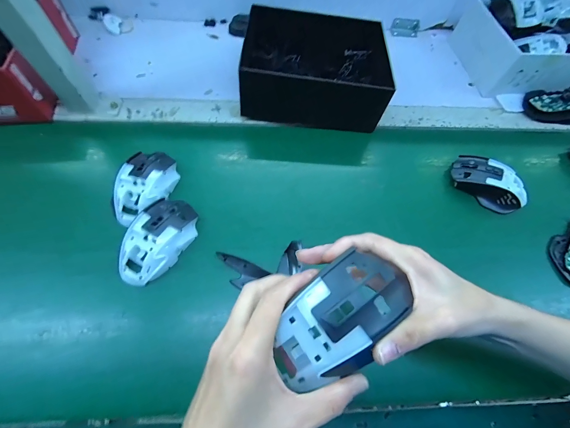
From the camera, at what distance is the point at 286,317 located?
0.605 ft

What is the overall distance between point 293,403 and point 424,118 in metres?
0.502

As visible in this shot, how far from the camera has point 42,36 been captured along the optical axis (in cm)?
33.7

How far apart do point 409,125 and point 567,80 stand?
0.317m

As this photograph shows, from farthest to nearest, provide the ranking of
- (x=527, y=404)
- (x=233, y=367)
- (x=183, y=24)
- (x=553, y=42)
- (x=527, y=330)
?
(x=183, y=24) > (x=553, y=42) > (x=527, y=404) > (x=527, y=330) > (x=233, y=367)

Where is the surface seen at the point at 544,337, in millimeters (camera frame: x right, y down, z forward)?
(214, 102, 221)

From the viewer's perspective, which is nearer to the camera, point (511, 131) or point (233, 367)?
point (233, 367)

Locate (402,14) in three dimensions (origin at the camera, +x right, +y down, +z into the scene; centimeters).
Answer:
(30.1, -51.1, 68.6)

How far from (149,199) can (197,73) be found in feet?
0.941

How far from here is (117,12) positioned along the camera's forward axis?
0.557 m

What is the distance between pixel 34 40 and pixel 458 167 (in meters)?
0.602

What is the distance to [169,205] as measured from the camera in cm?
35.5

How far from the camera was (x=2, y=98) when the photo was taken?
1.297ft

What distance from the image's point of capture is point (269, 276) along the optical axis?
0.215 meters

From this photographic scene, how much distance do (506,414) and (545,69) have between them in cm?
54.5

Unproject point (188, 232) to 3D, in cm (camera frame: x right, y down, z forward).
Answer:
(-12.5, 2.5, 34.9)

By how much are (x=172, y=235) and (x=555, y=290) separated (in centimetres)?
51.1

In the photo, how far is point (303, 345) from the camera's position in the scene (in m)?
0.178

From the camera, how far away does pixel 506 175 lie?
395 millimetres

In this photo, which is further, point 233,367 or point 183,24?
point 183,24

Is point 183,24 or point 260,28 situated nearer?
point 260,28

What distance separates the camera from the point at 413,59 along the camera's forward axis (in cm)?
59.3

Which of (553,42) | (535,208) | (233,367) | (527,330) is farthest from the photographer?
(553,42)
